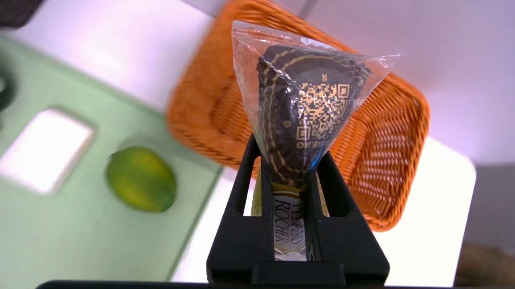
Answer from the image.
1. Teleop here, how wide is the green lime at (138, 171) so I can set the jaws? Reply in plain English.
My estimate is 0.058 m.
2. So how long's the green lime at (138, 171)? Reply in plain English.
0.082 m, roughly.
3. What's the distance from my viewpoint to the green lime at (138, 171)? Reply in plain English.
Estimated at 0.271 m.
